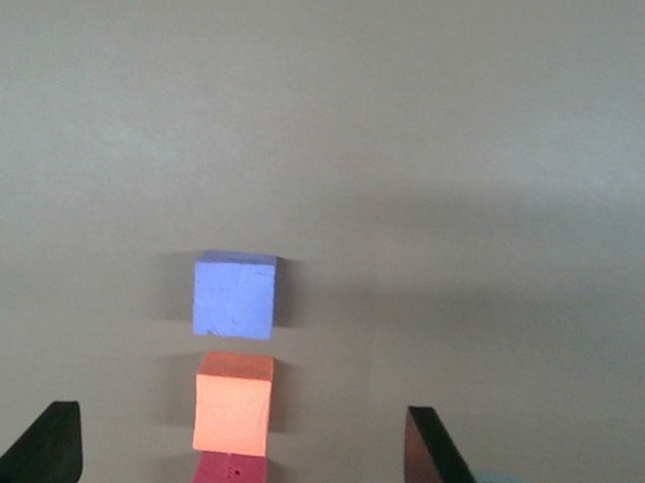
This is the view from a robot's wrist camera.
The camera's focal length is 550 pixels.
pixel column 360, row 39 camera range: 464 millimeters.
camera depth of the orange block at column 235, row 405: 437 millimeters.
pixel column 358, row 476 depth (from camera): 512 millimeters.
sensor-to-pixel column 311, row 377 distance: 498 millimeters.
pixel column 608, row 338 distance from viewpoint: 507 millimeters.
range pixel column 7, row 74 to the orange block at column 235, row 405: 342 millimeters.
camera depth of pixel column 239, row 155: 470 millimeters.
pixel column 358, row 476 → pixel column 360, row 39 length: 389 millimeters.
